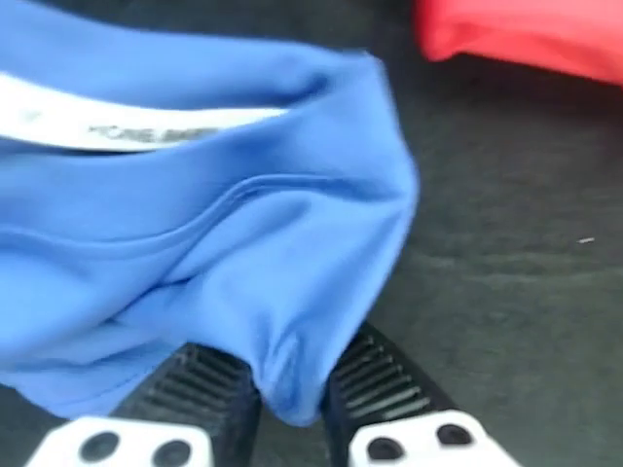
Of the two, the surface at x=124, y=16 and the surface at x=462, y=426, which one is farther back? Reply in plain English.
Farther: the surface at x=124, y=16
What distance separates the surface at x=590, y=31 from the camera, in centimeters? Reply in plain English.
Estimated at 8.9 cm.
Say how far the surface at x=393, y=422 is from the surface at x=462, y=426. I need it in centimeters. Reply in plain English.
Around 1.2 cm.
